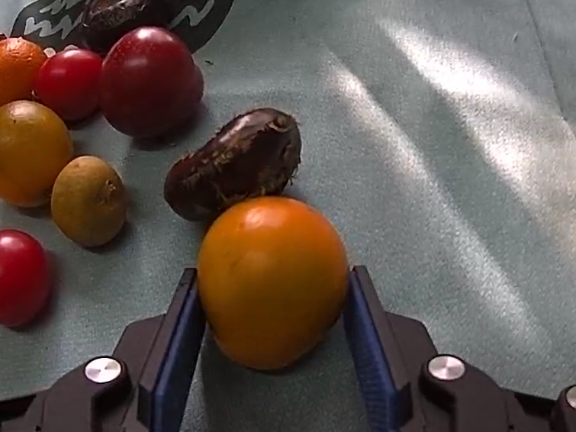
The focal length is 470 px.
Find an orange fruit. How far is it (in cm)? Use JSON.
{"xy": [273, 280], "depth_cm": 10.0}
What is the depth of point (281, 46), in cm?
19.2
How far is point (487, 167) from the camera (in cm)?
13.7
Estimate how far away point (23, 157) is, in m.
0.146
